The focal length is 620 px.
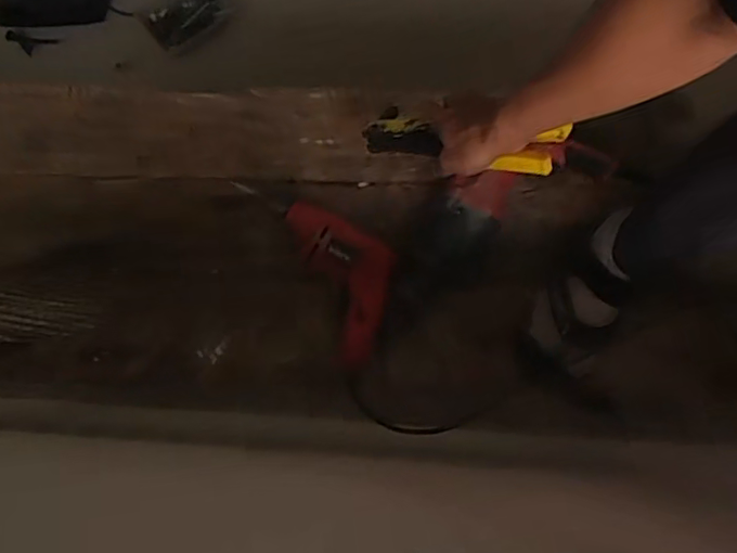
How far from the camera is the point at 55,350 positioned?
0.834 metres

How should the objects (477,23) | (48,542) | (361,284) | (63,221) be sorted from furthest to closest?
1. (477,23)
2. (63,221)
3. (361,284)
4. (48,542)

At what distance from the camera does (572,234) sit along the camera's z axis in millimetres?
827

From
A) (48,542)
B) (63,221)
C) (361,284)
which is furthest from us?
(63,221)

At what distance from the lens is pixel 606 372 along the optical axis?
82.6 centimetres

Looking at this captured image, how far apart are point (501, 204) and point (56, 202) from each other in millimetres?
633

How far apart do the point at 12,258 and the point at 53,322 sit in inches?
4.63

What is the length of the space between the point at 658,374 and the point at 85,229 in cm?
82.3

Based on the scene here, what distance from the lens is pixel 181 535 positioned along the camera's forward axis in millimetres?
596

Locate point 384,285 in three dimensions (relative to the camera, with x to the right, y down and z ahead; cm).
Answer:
(2.0, 1.2, 79.7)

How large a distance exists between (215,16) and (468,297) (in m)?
1.248

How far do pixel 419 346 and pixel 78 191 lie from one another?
0.543 meters

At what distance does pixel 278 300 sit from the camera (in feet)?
2.836

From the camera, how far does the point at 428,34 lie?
1888 millimetres

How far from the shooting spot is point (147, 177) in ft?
2.917

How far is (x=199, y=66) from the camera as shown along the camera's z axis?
1700 millimetres

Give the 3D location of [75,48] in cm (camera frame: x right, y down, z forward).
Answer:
(-80.4, -62.6, 165.7)

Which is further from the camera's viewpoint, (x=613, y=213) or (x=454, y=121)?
(x=613, y=213)

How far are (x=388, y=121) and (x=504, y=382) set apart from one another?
367 millimetres

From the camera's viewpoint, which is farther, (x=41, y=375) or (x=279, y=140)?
(x=279, y=140)

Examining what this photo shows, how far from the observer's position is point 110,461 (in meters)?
0.723

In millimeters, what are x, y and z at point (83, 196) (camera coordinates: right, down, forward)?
(-416, -116, 884)
